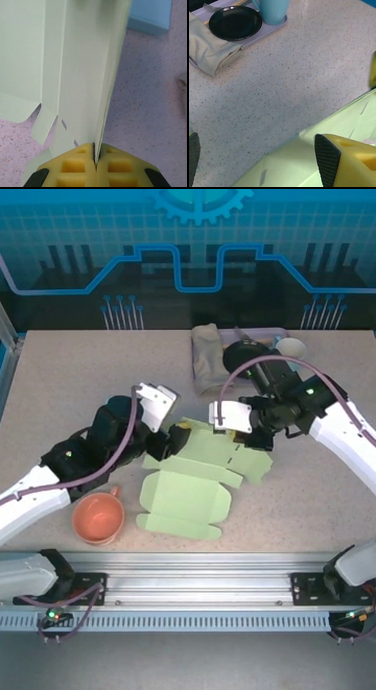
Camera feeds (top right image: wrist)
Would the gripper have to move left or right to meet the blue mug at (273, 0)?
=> right
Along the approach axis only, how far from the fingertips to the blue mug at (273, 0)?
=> roughly 43.2 centimetres
